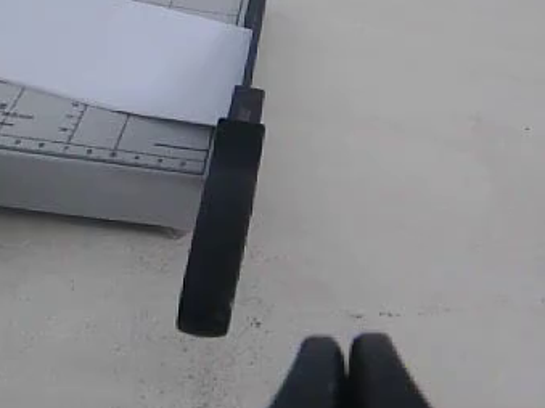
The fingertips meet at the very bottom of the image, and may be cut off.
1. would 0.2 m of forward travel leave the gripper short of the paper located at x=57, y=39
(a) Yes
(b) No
(a)
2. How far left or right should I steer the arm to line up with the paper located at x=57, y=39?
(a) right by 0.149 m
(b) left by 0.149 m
(b)
